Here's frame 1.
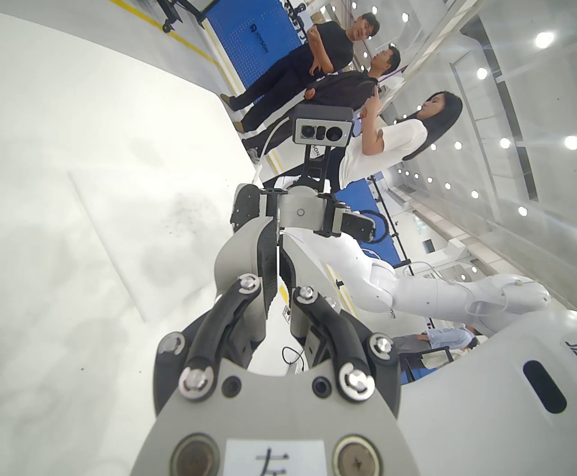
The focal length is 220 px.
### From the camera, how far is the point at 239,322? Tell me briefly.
84 millimeters from the camera.

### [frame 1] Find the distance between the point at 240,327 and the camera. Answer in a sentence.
I'd estimate 85 millimeters.

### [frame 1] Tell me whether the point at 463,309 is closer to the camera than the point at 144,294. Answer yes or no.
no

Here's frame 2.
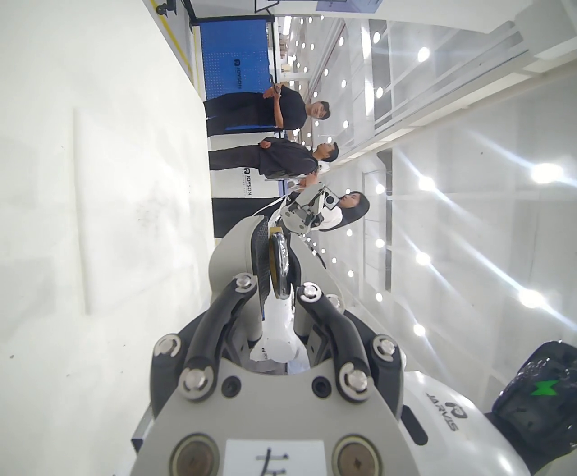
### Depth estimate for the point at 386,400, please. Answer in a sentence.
It's roughly 60 millimeters from the lens.

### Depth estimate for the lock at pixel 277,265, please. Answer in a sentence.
I'd estimate 118 millimeters.

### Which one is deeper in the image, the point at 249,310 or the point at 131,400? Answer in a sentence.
The farther one is the point at 131,400.

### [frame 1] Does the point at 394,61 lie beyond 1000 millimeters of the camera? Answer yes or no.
yes

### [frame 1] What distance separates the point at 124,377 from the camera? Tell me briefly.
About 218 millimeters from the camera.

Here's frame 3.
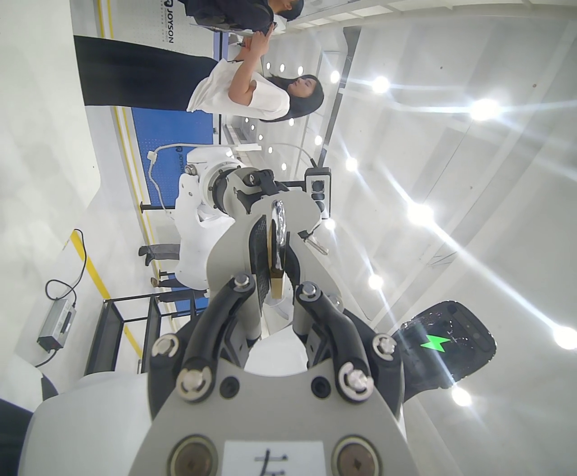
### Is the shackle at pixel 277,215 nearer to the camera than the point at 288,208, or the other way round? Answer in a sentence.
Pretty sure it's the shackle at pixel 277,215.

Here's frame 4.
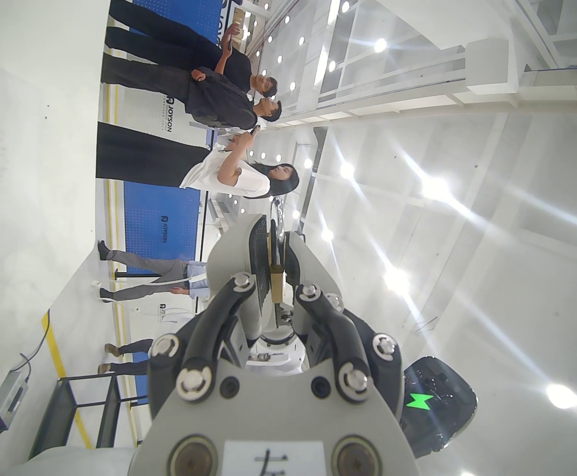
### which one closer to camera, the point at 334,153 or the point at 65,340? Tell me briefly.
Closer: the point at 65,340

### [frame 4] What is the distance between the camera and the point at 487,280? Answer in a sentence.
That's 2391 millimeters.

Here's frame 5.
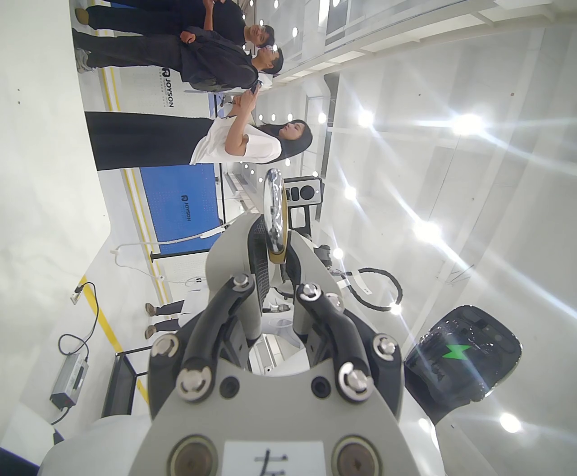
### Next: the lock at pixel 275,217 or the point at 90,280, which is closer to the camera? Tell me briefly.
The lock at pixel 275,217, I think.

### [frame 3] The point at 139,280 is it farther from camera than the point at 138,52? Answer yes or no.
yes

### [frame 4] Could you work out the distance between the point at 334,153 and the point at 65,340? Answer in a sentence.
The distance is about 5264 millimeters.

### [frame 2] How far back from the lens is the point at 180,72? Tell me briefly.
464 millimeters or so.

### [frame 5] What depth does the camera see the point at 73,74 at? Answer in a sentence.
The point at 73,74 sits about 378 millimeters away.

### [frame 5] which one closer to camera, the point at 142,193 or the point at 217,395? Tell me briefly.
Closer: the point at 217,395

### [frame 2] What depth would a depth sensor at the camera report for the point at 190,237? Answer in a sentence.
It's about 500 millimeters away.

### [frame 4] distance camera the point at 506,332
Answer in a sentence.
The point at 506,332 sits about 2194 millimeters away.

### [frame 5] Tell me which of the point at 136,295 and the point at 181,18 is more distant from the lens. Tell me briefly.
The point at 136,295.

